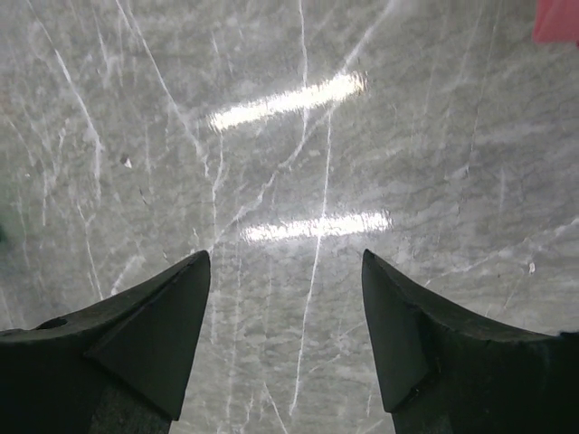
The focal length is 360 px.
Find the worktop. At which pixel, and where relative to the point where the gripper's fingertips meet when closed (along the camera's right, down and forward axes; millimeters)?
[270, 136], offset (-15, -83, 139)

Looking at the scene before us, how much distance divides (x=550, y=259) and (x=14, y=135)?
1.809 feet

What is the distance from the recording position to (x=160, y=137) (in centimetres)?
33.3

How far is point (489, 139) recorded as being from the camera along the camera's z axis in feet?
0.75

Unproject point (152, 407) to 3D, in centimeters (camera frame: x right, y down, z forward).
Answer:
(-3.7, 5.0, 9.1)

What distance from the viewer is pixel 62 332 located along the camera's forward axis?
67mm

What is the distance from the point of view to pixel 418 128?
0.24 metres

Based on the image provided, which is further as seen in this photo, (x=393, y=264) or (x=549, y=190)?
(x=393, y=264)

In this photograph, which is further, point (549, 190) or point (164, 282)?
point (549, 190)

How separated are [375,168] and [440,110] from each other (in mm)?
58

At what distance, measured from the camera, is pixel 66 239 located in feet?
1.48

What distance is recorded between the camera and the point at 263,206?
31.5cm

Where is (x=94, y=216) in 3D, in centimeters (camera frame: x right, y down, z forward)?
(-23.5, 0.1, 41.2)

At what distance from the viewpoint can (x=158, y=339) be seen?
95 millimetres

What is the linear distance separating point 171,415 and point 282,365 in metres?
0.29

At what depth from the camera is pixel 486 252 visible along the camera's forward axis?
25.4cm

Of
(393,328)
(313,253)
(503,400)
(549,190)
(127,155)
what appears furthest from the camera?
(127,155)

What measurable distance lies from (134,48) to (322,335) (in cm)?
31.2
